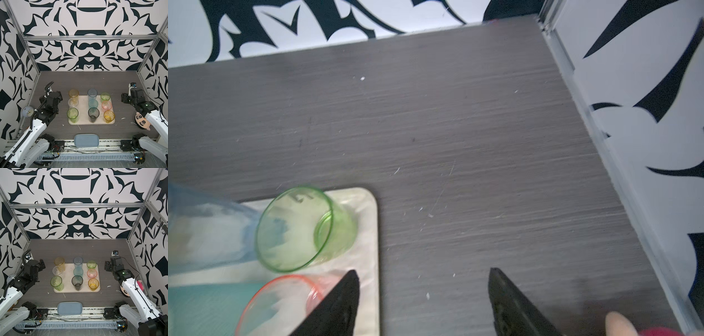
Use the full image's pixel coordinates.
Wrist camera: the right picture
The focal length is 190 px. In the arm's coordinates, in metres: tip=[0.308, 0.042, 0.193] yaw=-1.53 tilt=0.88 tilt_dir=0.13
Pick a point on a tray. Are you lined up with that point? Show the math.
Tray: at (371, 220)
Where the gripper would land if it went straight down: (443, 264)
Gap right in the picture ≈ -0.109 m
Gap up in the picture ≈ 0.055 m
Picture right, in the arm's axes = (cos(yaw), sin(yaw)) = (cos(-1.53), sin(-1.53)) = (0.041, -0.999)
Picture up, in the arm's axes = (-sin(yaw), cos(yaw)) = (0.999, 0.041)
Move = gap right × picture right + gap up × picture up = -0.109 × (0.041, -0.999) + 0.055 × (0.999, 0.041) = (0.050, 0.111) m
Target = tip + move = (0.308, 0.042) + (0.050, 0.111) = (0.358, 0.153) m
Distance to move = √(0.050² + 0.111²) = 0.122 m
Lined up (within 0.02 m)? 0.122 ≥ 0.02, so no
